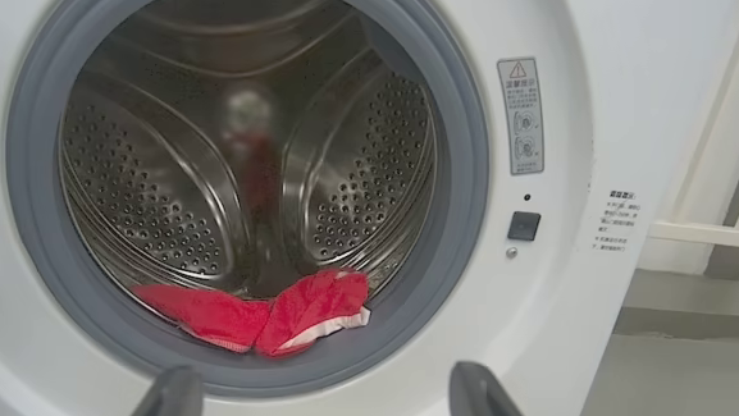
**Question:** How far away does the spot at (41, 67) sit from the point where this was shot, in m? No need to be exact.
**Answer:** Close to 0.39 m.

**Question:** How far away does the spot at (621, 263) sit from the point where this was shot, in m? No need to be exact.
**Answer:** Close to 0.48 m.

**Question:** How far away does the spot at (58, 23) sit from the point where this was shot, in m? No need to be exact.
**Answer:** Close to 0.38 m.

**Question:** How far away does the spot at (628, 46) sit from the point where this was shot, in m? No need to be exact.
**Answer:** Close to 0.43 m.

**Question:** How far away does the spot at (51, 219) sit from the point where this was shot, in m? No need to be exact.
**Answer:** Close to 0.42 m.

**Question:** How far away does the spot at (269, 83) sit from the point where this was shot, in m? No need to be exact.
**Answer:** Close to 0.72 m.

